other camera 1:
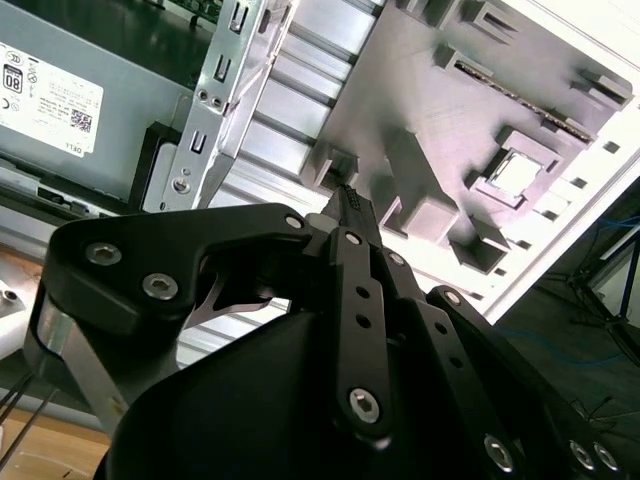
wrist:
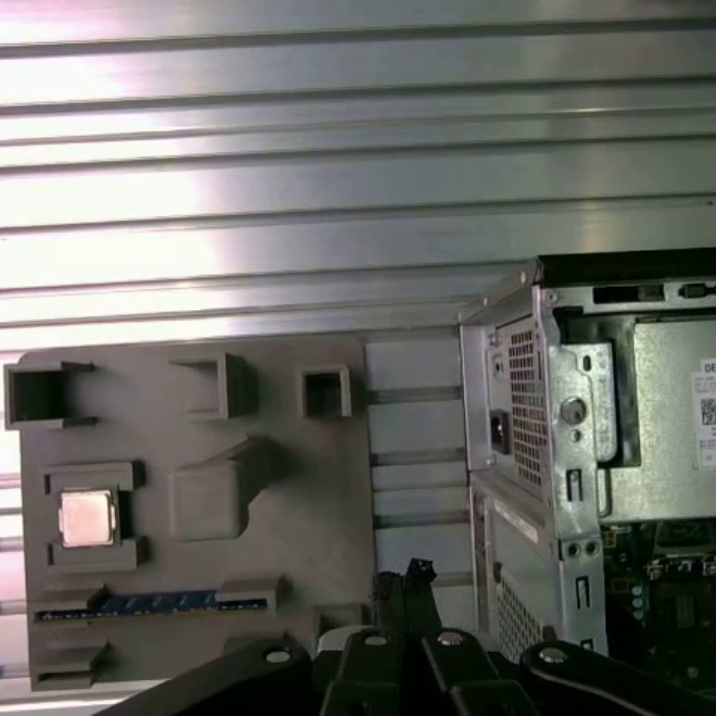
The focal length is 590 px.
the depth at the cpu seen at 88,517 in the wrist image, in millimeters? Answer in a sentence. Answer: From the lens, the cpu seen at 88,517 in the wrist image is about 358 millimetres away.
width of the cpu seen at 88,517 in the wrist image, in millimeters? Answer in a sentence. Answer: In reality, the cpu seen at 88,517 in the wrist image is 35 millimetres wide.
